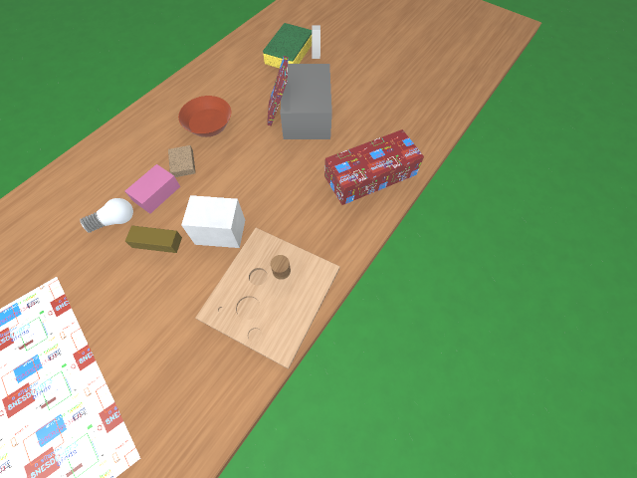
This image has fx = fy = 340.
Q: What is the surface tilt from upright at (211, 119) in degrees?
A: 90
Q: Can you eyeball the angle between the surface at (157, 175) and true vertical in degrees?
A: 90
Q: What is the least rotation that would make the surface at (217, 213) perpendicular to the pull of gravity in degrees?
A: 0
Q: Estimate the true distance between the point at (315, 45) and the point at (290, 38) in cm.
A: 6
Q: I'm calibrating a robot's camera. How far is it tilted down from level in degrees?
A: 63
